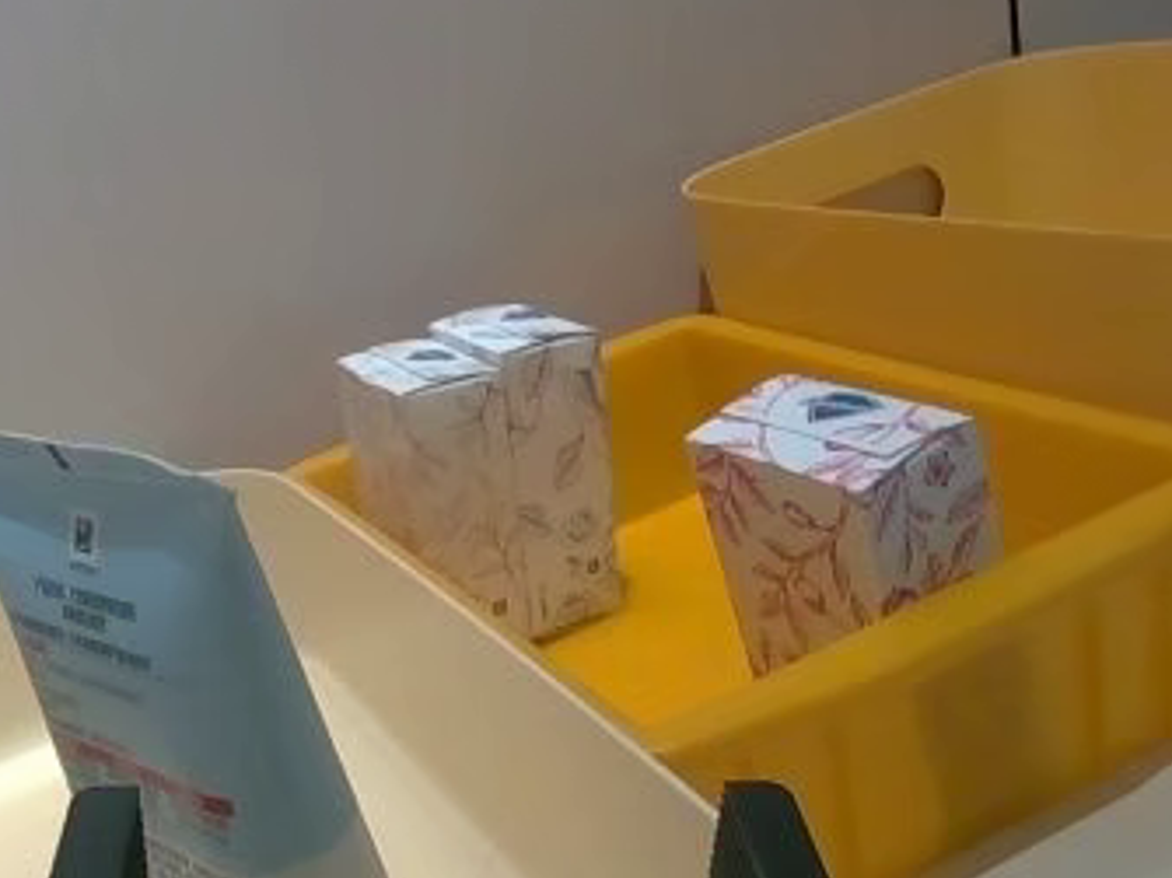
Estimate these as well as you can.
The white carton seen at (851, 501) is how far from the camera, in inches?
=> Depth: 11.5 in.
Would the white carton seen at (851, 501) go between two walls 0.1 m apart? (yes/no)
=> yes
